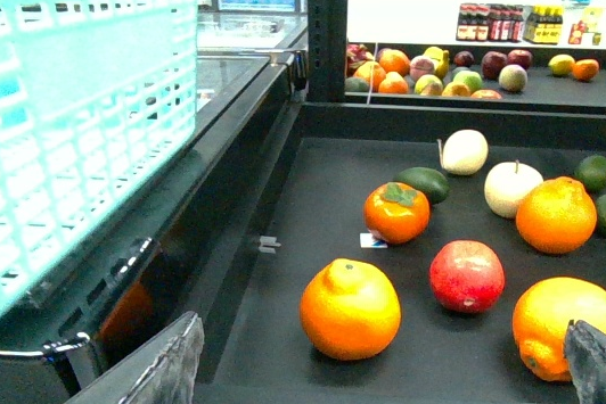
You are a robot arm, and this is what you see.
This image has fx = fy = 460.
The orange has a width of 93 millimetres.
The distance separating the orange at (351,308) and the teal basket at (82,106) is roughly 253 millimetres.
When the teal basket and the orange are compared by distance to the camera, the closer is the teal basket.
